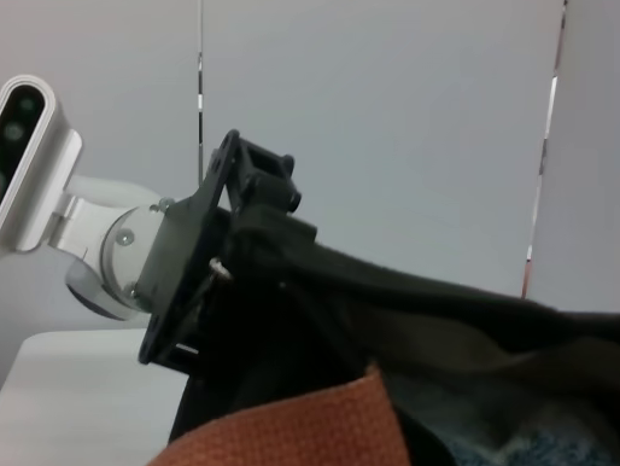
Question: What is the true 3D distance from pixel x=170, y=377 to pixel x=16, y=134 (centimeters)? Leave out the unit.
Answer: 44.2

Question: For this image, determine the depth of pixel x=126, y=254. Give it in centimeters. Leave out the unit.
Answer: 34.0

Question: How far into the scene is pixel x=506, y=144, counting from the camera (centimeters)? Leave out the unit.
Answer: 86.4

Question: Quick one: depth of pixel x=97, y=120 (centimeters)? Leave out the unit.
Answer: 76.7

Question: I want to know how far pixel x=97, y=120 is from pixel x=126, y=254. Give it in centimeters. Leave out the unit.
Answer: 46.6

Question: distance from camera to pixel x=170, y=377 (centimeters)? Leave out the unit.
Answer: 72.3

